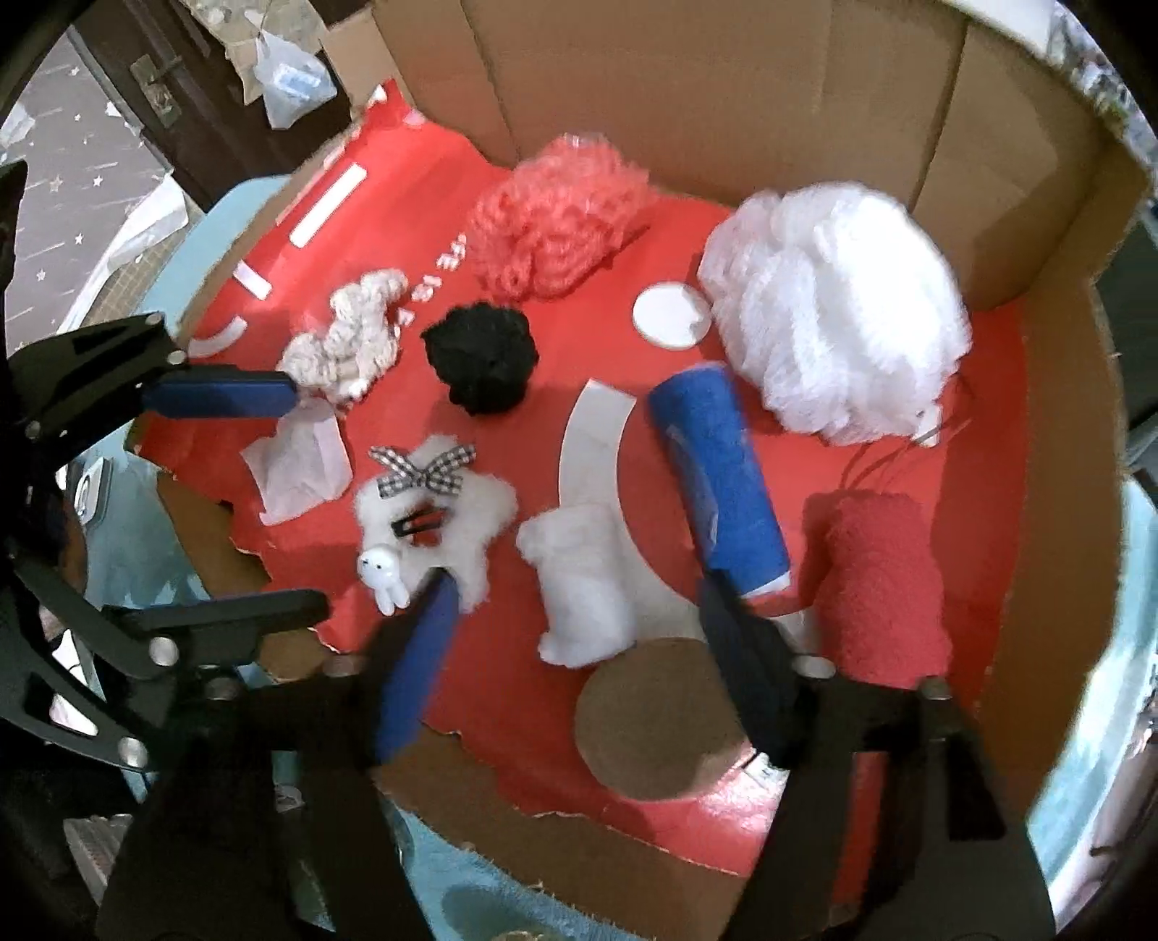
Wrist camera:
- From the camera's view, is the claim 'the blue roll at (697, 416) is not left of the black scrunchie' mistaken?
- No
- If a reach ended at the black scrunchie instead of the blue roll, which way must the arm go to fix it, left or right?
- Right
